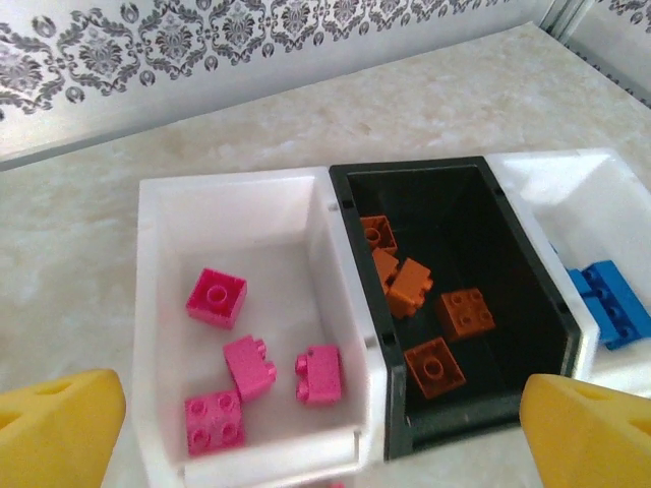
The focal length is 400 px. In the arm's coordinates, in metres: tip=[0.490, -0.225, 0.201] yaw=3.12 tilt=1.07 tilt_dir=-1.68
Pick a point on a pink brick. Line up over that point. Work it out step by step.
Pink brick: pixel (317, 366)
Where the gripper would land: (278, 463)
Error right in the picture ≈ 0.021 m
Error up in the picture ≈ 0.053 m
Picture right, in the arm's axes = (cos(yaw), sin(yaw)) = (cos(3.12), sin(3.12)) = (-1.000, 0.022)
Picture up, in the arm's axes = (-sin(yaw), cos(yaw)) = (-0.022, -1.000)
Move = error right * picture right + error up * picture up = 0.021 * (-1.000, 0.022) + 0.053 * (-0.022, -1.000) = (-0.022, -0.053) m
Target = tip + move = (0.490, -0.225) + (-0.022, -0.053) = (0.468, -0.278) m
Distance to move = sqrt((-0.022)^2 + (-0.053)^2) = 0.057 m
Lined up before the move (within 0.02 m)? 0.057 >= 0.02, so no
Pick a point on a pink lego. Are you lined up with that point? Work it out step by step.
Pink lego: pixel (216, 300)
Where the gripper would land: (278, 463)
Error right in the picture ≈ -0.047 m
Error up in the picture ≈ 0.099 m
Picture right, in the arm's axes = (cos(yaw), sin(yaw)) = (cos(3.12), sin(3.12)) = (-1.000, 0.022)
Picture up, in the arm's axes = (-sin(yaw), cos(yaw)) = (-0.022, -1.000)
Move = error right * picture right + error up * picture up = -0.047 * (-1.000, 0.022) + 0.099 * (-0.022, -1.000) = (0.045, -0.100) m
Target = tip + move = (0.490, -0.225) + (0.045, -0.100) = (0.535, -0.325) m
Distance to move = sqrt(0.045^2 + (-0.100)^2) = 0.110 m
Lined up (within 0.02 m)? 0.110 >= 0.02, so no
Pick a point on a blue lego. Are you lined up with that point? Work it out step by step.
Blue lego: pixel (627, 314)
Where the gripper would land: (278, 463)
Error right in the picture ≈ 0.251 m
Error up in the picture ≈ 0.102 m
Picture right, in the arm's axes = (cos(yaw), sin(yaw)) = (cos(3.12), sin(3.12)) = (-1.000, 0.022)
Picture up, in the arm's axes = (-sin(yaw), cos(yaw)) = (-0.022, -1.000)
Move = error right * picture right + error up * picture up = 0.251 * (-1.000, 0.022) + 0.102 * (-0.022, -1.000) = (-0.253, -0.096) m
Target = tip + move = (0.490, -0.225) + (-0.253, -0.096) = (0.237, -0.321) m
Distance to move = sqrt((-0.253)^2 + (-0.096)^2) = 0.271 m
Lined up (within 0.02 m)? 0.271 >= 0.02, so no
